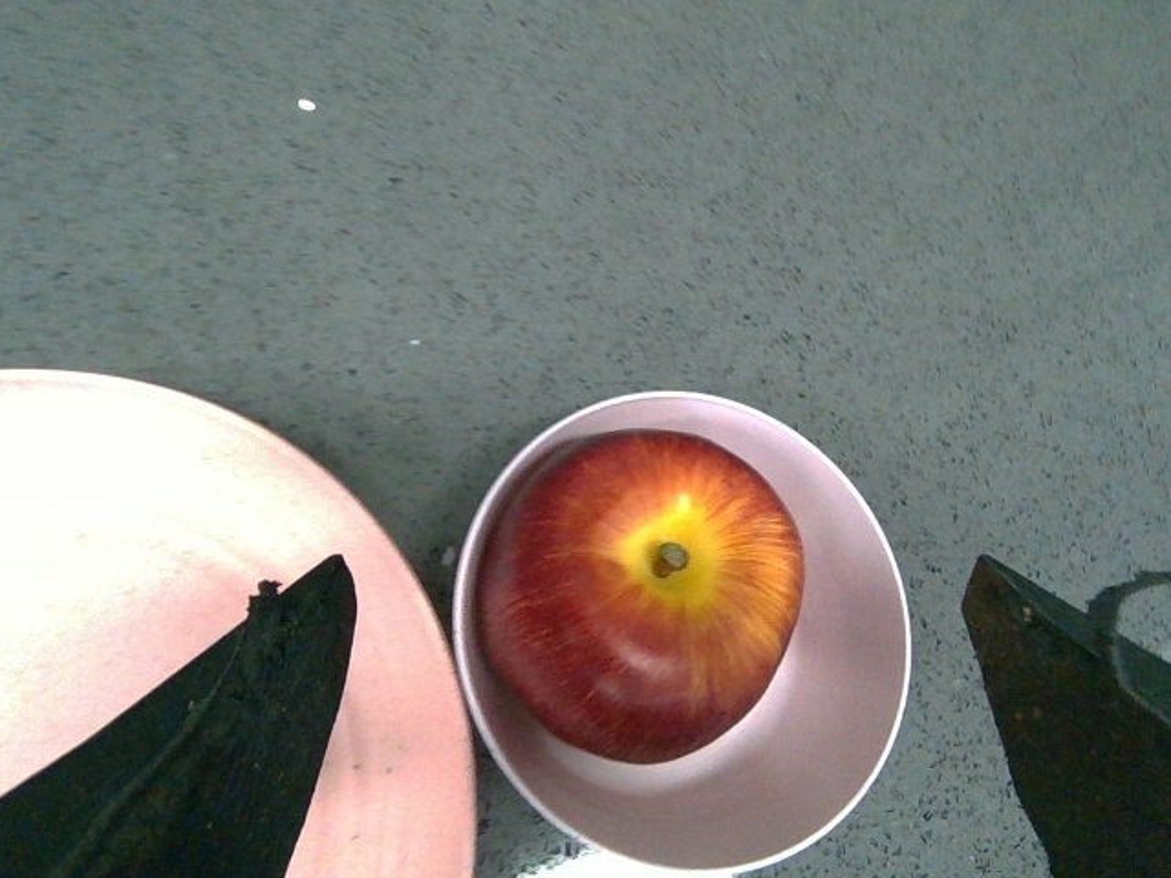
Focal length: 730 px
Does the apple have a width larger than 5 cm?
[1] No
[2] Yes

[2]

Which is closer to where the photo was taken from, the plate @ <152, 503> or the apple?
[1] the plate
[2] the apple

[2]

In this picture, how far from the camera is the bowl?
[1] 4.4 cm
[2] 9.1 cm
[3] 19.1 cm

[3]

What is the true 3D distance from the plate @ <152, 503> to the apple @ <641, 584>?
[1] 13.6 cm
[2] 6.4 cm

[1]

